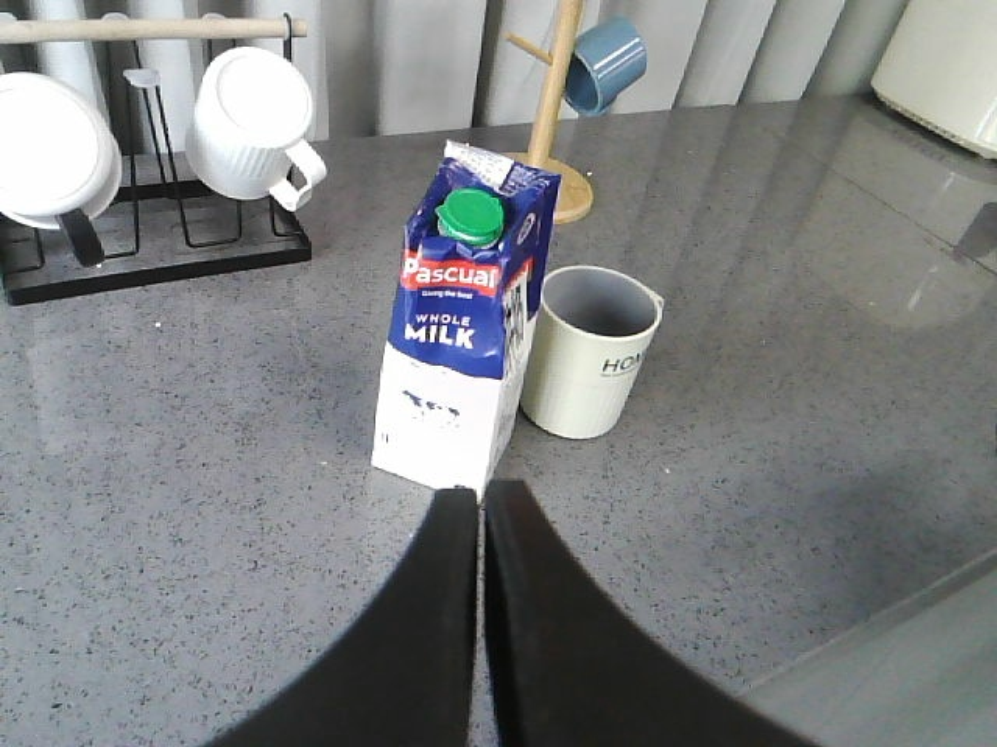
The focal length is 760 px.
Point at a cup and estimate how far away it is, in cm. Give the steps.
Location: (600, 318)
Edge pixels: (575, 437), (608, 269)
Size in pixels = √((608 − 575)² + (437 − 269)²) = 171 px
Actual size ≈ 11.9 cm
Depth = focal length × actual size ÷ size in pixels = 760 × 11.9 ÷ 171 = 52.9 cm
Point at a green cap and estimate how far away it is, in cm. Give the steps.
Location: (472, 213)
Edge pixels: (440, 217), (502, 217)
Size in pixels = 502 − 440 = 62 px
Actual size ≈ 3.1 cm
Depth = focal length × actual size ÷ size in pixels = 760 × 3.1 ÷ 62 = 38.0 cm
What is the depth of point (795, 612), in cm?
44.9
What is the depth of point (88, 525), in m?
0.430
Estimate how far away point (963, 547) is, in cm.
50.4
